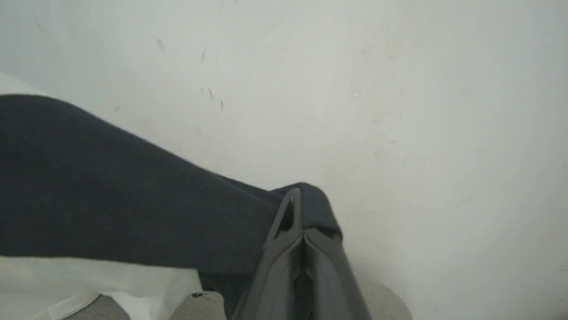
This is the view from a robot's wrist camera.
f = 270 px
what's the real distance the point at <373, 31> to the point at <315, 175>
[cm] 23.6 cm
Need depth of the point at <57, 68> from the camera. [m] 0.446 m
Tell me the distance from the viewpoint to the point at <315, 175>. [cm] 46.0 cm
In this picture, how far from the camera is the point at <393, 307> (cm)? 46.8 cm
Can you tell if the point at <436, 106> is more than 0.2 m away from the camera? yes
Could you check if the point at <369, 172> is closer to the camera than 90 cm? yes
